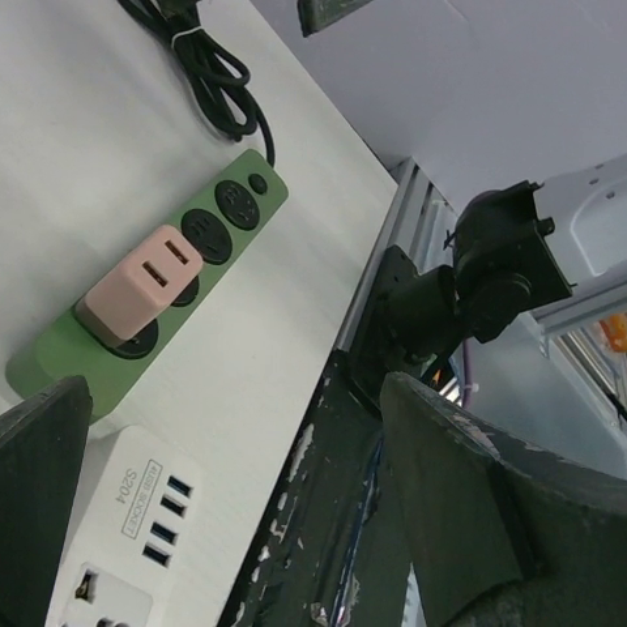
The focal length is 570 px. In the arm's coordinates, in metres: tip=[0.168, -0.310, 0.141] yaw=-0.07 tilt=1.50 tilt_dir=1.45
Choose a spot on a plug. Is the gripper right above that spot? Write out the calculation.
Plug: pixel (139, 288)
Where the gripper would land: (40, 501)
Offset right in the image ≈ -0.003 m
Offset up in the image ≈ 0.064 m
Image right, in the arm's axes = (cos(yaw), sin(yaw)) = (cos(-0.07), sin(-0.07)) = (0.998, -0.070)
Image up, in the arm's axes = (-sin(yaw), cos(yaw)) = (0.070, 0.998)
Move = offset right × image right + offset up × image up = -0.003 × (0.998, -0.070) + 0.064 × (0.070, 0.998) = (0.001, 0.064) m
Target = tip + move = (0.168, -0.310) + (0.001, 0.064) = (0.169, -0.246) m
Length of the move = √(0.001² + 0.064²) = 0.064 m
Lined up (within 0.02 m)? 0.064 ≥ 0.02, so no
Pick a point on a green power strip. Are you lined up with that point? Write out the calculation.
Green power strip: pixel (235, 205)
Where the gripper would land: (40, 501)
Offset right in the image ≈ 0.076 m
Offset up in the image ≈ 0.192 m
Image right, in the arm's axes = (cos(yaw), sin(yaw)) = (cos(-0.07), sin(-0.07)) = (0.998, -0.070)
Image up, in the arm's axes = (-sin(yaw), cos(yaw)) = (0.070, 0.998)
Move = offset right × image right + offset up × image up = 0.076 × (0.998, -0.070) + 0.192 × (0.070, 0.998) = (0.089, 0.186) m
Target = tip + move = (0.168, -0.310) + (0.089, 0.186) = (0.257, -0.124) m
Length of the move = √(0.089² + 0.186²) = 0.206 m
Lined up (within 0.02 m)? 0.206 ≥ 0.02, so no
